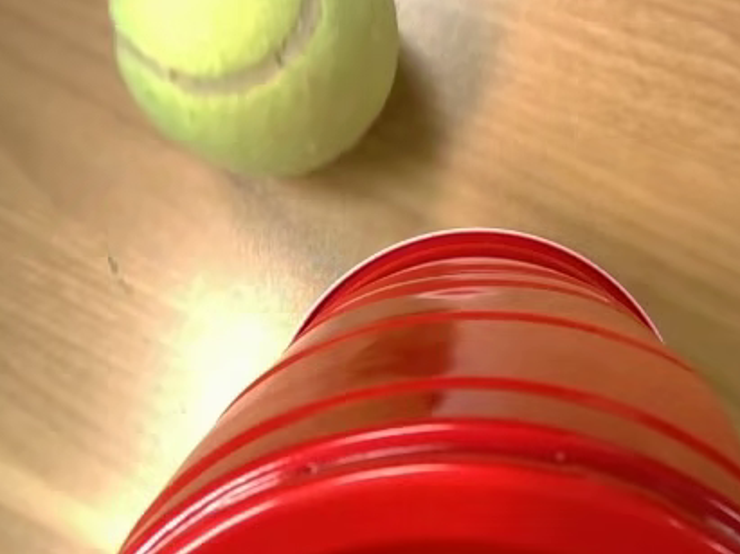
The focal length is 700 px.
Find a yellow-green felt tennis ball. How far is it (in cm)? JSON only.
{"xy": [254, 17], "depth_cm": 13.5}
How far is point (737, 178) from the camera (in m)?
0.183
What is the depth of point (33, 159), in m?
0.210
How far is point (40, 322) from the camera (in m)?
0.210
